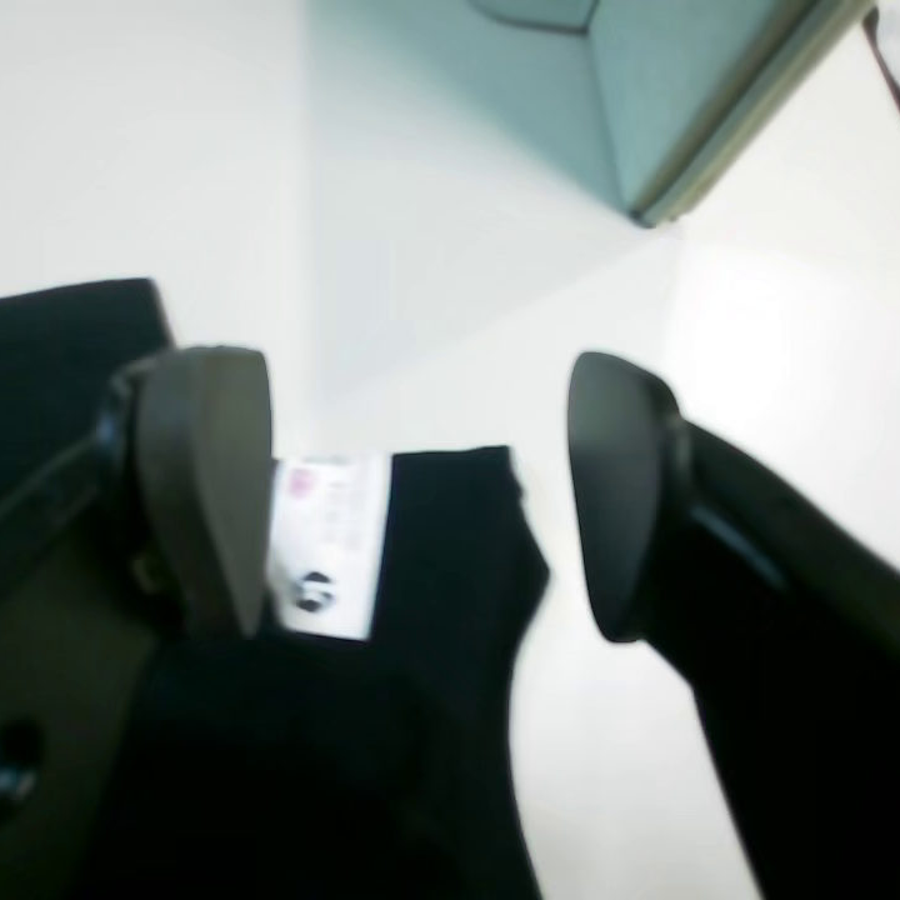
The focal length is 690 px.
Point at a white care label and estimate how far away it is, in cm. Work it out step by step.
Location: (329, 548)
Endpoints: (317, 633), (334, 458)
Span in the image = √((334 - 317)² + (633 - 458)²) = 176 px
Real span ≈ 5.3 cm
Depth = focal length · real span / span in the image = 690 · 5.3 / 176 = 20.8 cm
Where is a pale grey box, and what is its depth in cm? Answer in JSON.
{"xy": [654, 88], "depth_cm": 25.8}
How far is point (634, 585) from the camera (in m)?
0.085
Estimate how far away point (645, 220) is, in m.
0.278
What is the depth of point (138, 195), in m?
0.227
